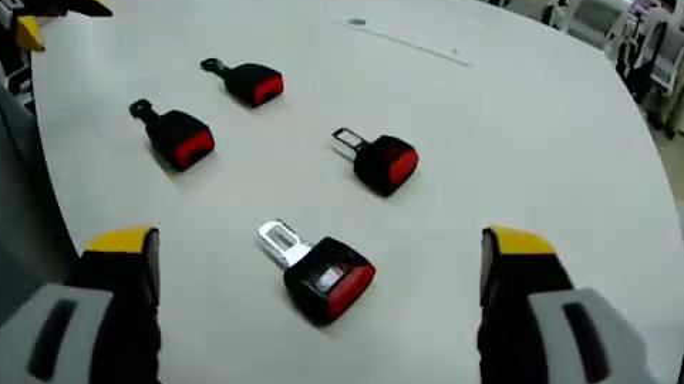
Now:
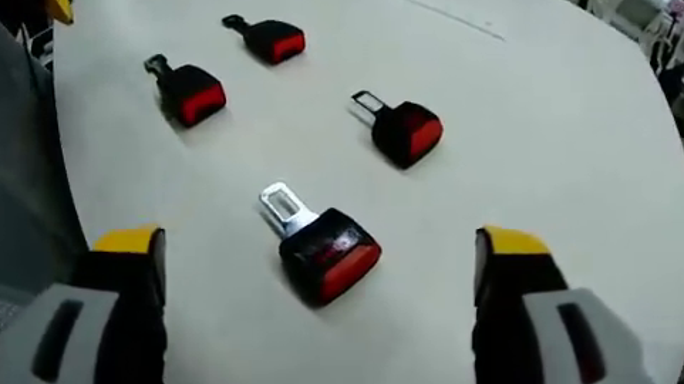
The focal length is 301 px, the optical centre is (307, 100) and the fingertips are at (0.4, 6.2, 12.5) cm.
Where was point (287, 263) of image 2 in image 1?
[292, 290]
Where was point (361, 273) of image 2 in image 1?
[360, 292]
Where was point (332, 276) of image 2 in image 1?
[335, 296]
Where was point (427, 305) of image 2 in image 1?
[422, 315]
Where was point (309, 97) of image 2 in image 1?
[291, 137]
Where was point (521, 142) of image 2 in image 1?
[494, 162]
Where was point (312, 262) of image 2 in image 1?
[316, 286]
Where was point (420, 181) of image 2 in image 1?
[402, 207]
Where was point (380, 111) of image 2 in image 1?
[359, 146]
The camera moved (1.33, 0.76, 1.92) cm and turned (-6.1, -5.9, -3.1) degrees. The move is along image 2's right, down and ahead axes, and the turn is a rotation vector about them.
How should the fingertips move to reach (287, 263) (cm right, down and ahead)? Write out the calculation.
In image 1: (292, 290)
Lens distortion: too large to triangulate
Depth ≈ 15.6 cm
Right of the camera ≈ -1.2 cm
Down from the camera ≈ 9.5 cm
Offset = (right, down, depth) − fingertips = (-1.2, 9.5, 15.6) − (0.4, 6.2, 12.5) = (-1.6, 3.3, 3.1) cm
Is that point where the fingertips would close? no
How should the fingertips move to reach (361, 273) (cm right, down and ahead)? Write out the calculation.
In image 1: (360, 292)
Lens distortion: significant, but it mostly cancels in the depth
With the camera's turn undone = (360, 292) rotated by (6.1, 5.9, 3.1) degrees = (379, 256)
Disparity in x = 379 − 361 = 18 px
Pixels from centre = 379 − 307 = 72 px
Depth = (focal length × move right − pixels from centre × move ahead) ÷ disparity = (301 × 1.33 − 72 × 1.92) ÷ 18 = (400.33 − 138.24) ÷ 18 = 262.09 ÷ 18 = 14.6 cm
Right of the camera ≈ 3.0 cm
Down from the camera ≈ 9.7 cm
Offset = (right, down, depth) − fingertips = (3.0, 9.7, 14.6) − (0.4, 6.2, 12.5) = (2.6, 3.5, 2.1) cm
Is that point where the fingertips would close? no
